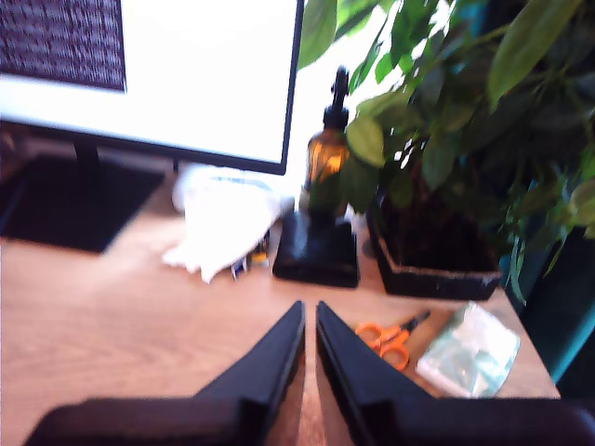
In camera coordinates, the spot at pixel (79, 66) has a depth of 39.6 cm.
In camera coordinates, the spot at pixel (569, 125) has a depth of 33.6 cm.
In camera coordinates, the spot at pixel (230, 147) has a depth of 41.8 cm.
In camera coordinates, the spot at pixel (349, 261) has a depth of 47.2 cm.
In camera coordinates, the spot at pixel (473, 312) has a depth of 43.1 cm.
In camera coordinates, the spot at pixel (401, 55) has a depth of 48.0 cm.
